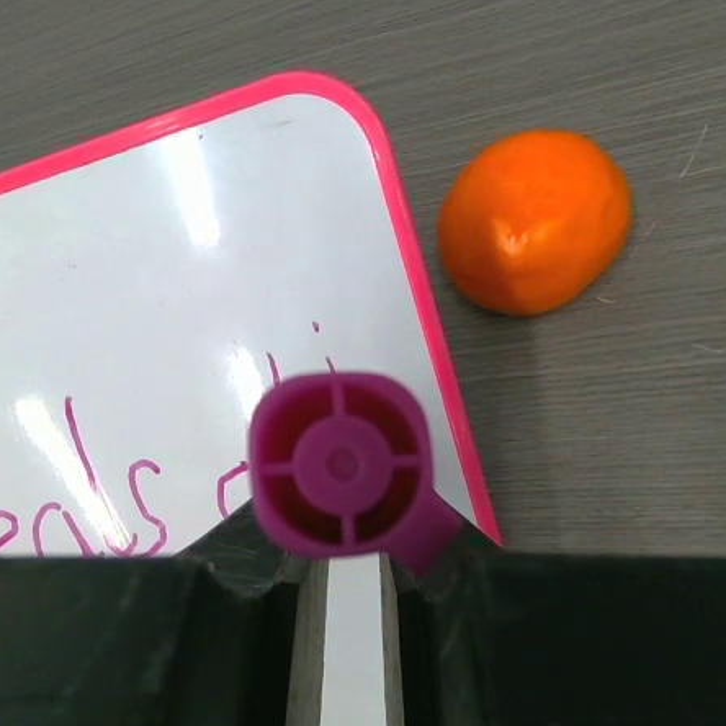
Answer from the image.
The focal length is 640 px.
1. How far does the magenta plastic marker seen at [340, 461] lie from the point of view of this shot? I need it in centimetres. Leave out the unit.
6.5
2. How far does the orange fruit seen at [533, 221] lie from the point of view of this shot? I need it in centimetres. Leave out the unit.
25.4
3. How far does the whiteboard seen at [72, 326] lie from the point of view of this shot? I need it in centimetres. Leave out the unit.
19.6
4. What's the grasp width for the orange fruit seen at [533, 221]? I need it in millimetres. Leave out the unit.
80
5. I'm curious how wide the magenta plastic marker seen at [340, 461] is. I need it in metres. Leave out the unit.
0.019
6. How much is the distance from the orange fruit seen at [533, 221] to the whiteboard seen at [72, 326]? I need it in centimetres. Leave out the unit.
17.3
